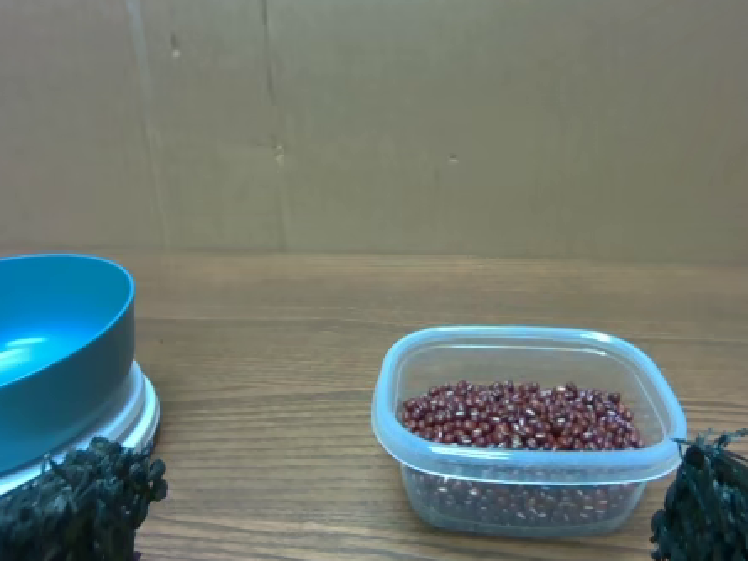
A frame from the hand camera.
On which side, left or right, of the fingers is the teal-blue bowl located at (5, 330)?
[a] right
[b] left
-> b
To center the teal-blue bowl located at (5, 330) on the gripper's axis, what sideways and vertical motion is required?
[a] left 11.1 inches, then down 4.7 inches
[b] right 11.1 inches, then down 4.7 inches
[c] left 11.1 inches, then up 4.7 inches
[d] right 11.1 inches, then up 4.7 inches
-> a
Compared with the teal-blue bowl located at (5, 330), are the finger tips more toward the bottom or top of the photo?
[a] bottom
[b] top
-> a
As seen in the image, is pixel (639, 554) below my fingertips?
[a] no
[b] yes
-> b
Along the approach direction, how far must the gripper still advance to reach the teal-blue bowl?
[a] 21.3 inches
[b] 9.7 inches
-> b
